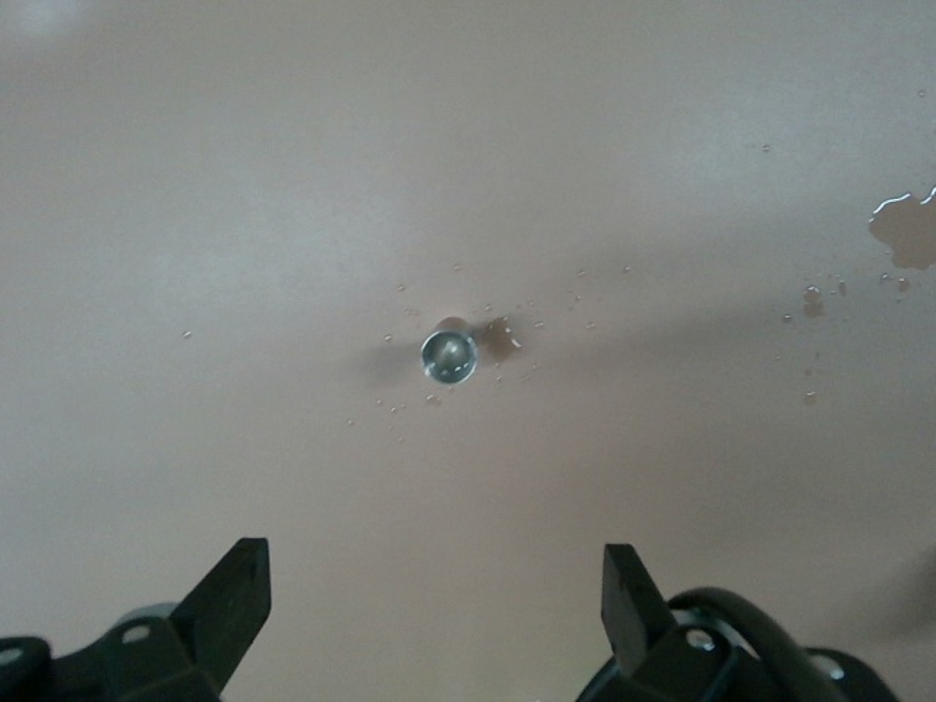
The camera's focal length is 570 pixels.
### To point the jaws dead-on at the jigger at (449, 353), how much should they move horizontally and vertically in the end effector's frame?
Go 1.0cm left and 3.6cm up.

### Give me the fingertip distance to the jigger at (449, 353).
About 34.3cm straight-line.

